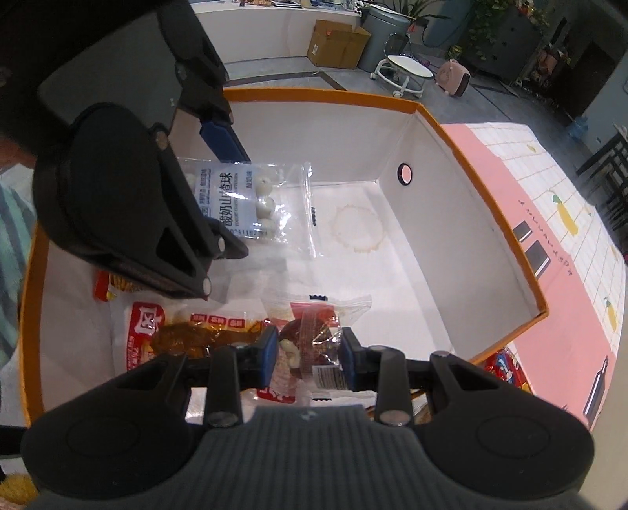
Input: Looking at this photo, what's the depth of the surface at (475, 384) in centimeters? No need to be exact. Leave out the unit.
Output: 7
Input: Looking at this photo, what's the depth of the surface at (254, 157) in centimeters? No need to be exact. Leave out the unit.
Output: 24
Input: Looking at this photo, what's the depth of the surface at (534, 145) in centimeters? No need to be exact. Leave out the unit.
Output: 60
